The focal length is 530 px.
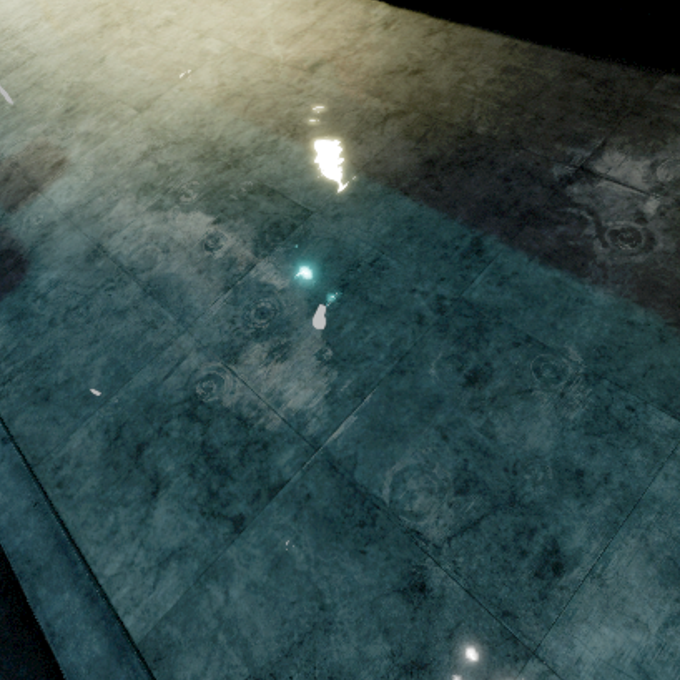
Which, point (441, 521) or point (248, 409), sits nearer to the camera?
point (441, 521)

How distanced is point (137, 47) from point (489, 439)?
5.68m

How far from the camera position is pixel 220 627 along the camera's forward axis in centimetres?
258

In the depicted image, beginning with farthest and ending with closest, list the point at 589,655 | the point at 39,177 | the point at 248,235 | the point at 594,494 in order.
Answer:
the point at 39,177
the point at 248,235
the point at 594,494
the point at 589,655

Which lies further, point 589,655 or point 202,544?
point 202,544

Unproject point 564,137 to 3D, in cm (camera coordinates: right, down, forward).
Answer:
(154, -142, 376)

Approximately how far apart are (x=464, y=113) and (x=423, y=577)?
3.23 meters

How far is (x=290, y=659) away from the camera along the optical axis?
2.48 meters

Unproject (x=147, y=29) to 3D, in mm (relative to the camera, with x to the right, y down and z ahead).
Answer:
(-2308, -3715, 5819)

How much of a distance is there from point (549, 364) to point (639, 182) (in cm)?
144

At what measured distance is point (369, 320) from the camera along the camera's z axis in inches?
129

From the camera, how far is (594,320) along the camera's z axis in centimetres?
305

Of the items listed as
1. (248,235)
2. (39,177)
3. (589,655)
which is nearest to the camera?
(589,655)

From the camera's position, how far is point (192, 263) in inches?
149

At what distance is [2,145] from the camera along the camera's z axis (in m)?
5.11

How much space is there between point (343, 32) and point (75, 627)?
5176 millimetres

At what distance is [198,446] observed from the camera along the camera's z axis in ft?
10.0

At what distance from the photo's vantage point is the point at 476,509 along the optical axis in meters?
2.67

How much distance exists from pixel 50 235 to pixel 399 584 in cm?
376

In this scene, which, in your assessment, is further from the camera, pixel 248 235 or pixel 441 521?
pixel 248 235

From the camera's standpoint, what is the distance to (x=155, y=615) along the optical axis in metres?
2.64

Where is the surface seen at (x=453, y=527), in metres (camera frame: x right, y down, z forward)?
(0.51, 0.86, 2.65)

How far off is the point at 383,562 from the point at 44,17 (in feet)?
26.4
